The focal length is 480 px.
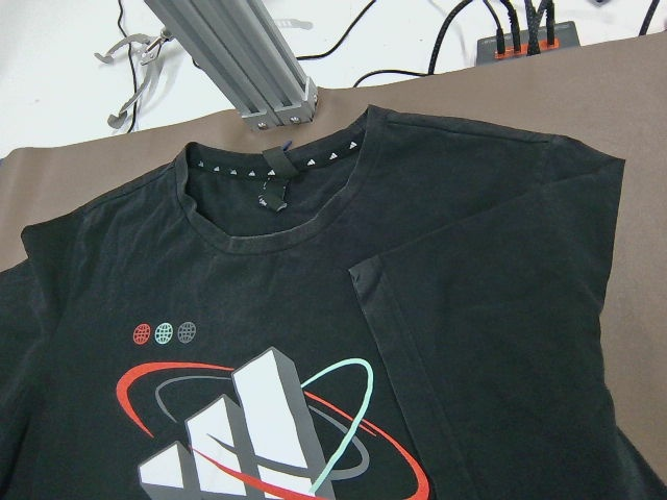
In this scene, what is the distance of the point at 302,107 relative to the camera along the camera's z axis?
1.351ft

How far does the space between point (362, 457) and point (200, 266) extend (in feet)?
0.674

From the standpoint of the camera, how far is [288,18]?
0.661 meters

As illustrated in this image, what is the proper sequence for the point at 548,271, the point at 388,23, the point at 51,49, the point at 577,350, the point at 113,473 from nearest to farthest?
the point at 577,350 → the point at 548,271 → the point at 113,473 → the point at 388,23 → the point at 51,49

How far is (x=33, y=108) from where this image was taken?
0.807m

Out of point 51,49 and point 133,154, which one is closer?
point 133,154

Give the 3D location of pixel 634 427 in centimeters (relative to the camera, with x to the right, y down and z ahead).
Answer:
(16.5, 9.9, 26.4)

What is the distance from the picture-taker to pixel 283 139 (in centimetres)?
43.1

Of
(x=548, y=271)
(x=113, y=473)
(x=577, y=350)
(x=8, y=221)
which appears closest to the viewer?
(x=577, y=350)

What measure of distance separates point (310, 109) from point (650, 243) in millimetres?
276

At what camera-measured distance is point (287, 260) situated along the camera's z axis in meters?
0.384

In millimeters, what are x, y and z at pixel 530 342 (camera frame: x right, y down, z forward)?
(119, 57, 293)

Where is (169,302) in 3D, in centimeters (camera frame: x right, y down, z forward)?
(-14.2, 4.6, 41.3)

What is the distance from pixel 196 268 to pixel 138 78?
1.507 feet

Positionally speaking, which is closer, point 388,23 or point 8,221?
point 8,221

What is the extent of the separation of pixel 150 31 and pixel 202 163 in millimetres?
440

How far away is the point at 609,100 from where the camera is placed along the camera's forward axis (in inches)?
13.44

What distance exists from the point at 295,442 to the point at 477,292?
160 millimetres

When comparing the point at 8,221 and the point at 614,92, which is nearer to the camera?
the point at 614,92

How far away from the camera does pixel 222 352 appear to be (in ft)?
1.237

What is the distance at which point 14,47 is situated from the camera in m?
0.910

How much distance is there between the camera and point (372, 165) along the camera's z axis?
38.7 centimetres

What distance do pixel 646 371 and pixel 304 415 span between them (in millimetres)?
212
